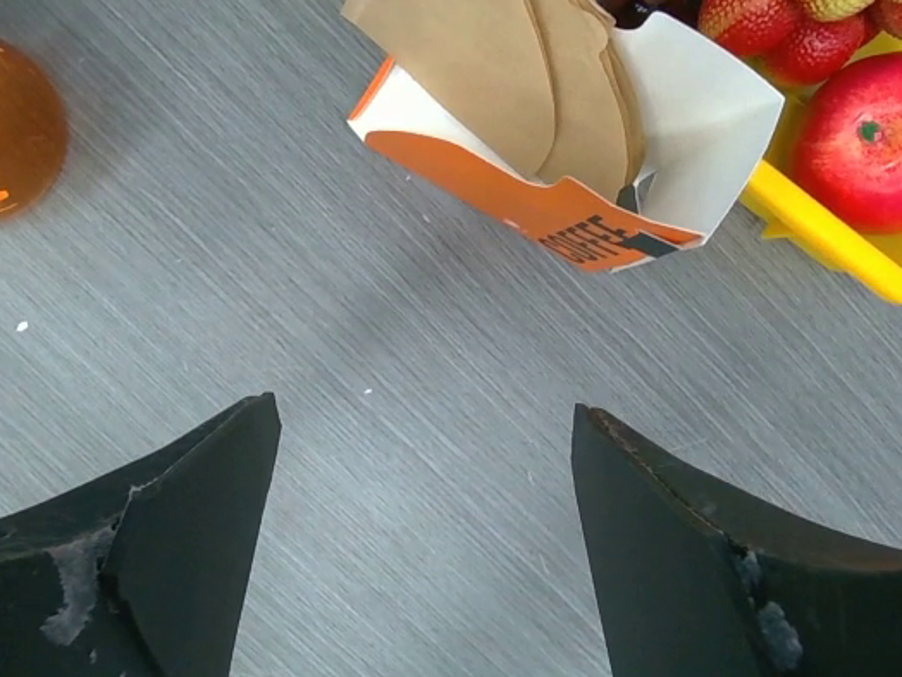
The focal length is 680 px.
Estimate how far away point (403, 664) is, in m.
0.359
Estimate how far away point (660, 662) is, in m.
0.093
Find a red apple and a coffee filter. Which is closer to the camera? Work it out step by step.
Red apple: at (887, 123), depth ≈ 27.3 cm
Coffee filter: at (500, 45), depth ≈ 24.7 cm
Comparison: 24.7 < 27.3
Answer: coffee filter
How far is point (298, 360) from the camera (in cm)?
34.0
